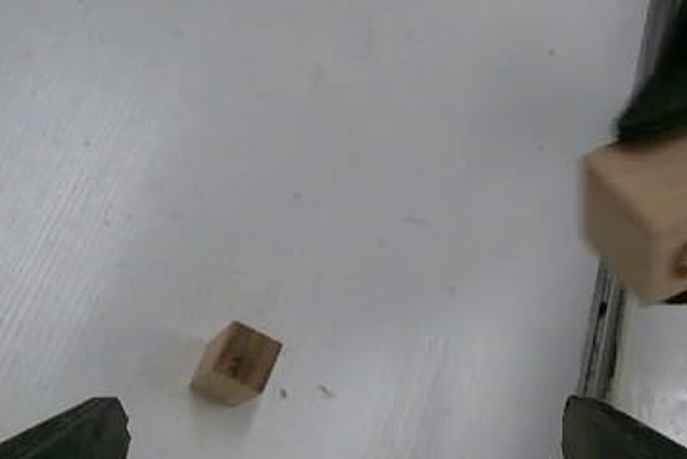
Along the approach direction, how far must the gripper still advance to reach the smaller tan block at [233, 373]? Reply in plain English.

The fingertips would come level with the smaller tan block at [233, 373] after a forward move of 14.6 cm.

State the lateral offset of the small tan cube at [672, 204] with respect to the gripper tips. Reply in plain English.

Compared with the fingertips, the small tan cube at [672, 204] sits off to the side by 7.4 cm to the right.

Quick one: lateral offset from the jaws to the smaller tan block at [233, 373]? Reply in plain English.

Lining my fingers up with the smaller tan block at [233, 373] takes a sideways move of 6.3 cm to the left.

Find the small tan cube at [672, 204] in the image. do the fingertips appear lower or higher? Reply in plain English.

In the image, the fingertips appear lower than the small tan cube at [672, 204].

